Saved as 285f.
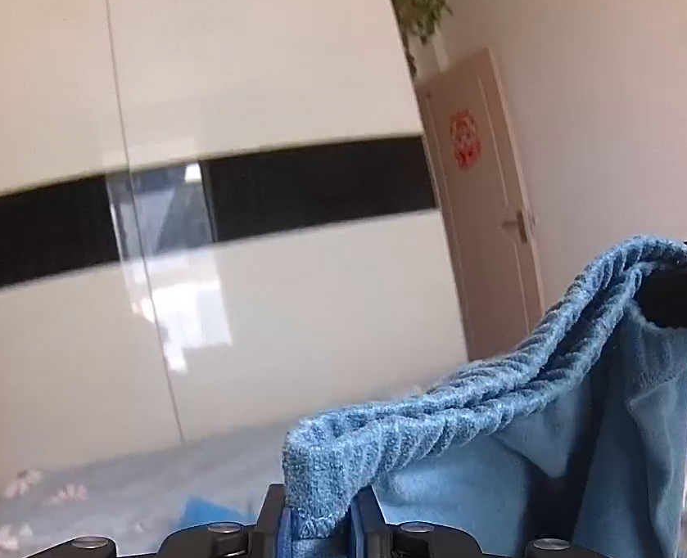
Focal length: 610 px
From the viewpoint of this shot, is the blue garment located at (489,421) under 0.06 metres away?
No
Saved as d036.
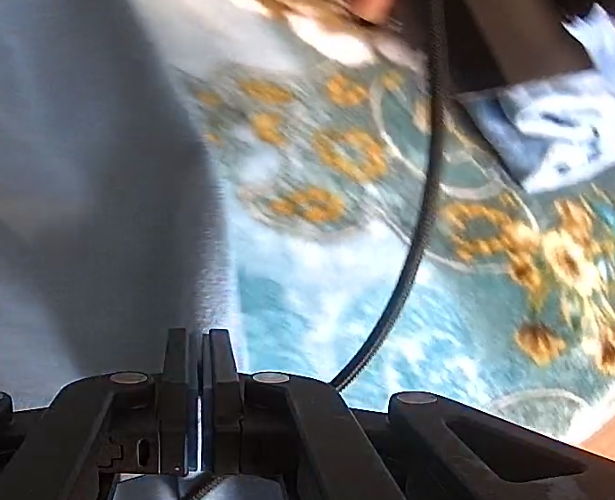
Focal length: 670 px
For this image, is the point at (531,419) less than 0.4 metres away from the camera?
Yes
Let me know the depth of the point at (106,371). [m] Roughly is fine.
It's roughly 0.2 metres from the lens.
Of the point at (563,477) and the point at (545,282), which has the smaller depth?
That's the point at (563,477).
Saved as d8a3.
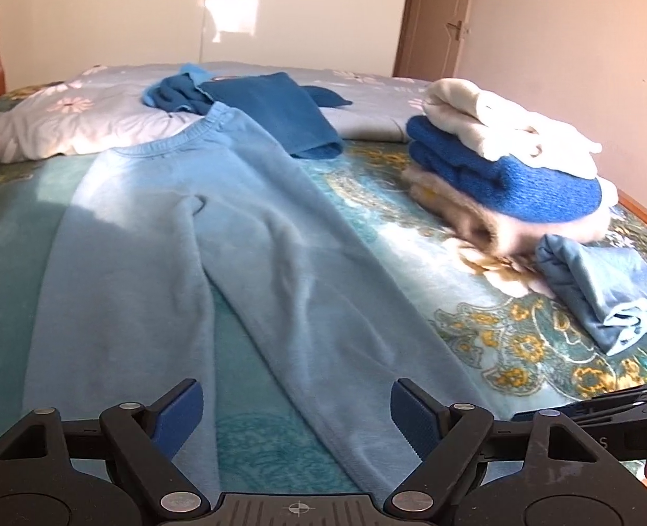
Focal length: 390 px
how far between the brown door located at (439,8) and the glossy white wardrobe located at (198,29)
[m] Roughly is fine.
The distance is about 2.4 metres.
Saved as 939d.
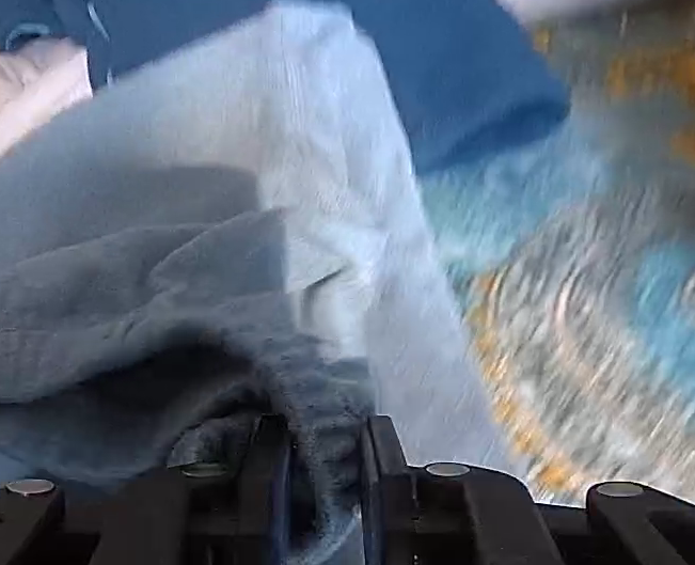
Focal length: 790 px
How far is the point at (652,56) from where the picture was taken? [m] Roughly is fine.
Estimated at 0.4 metres.
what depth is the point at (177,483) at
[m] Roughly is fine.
Estimated at 0.1 metres.
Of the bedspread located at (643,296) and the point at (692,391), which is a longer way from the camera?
The more distant is the bedspread located at (643,296).
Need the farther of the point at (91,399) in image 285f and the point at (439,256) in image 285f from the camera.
The point at (439,256) in image 285f is more distant.
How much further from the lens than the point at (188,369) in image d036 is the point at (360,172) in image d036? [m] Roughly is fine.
0.2 metres.
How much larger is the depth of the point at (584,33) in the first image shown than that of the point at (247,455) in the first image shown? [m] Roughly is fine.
About 1.3 metres.
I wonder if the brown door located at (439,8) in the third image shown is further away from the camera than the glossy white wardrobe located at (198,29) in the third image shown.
Yes
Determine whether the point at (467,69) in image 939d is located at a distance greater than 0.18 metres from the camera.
Yes
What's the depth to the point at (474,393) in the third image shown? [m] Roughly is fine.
Depth: 0.3 metres.
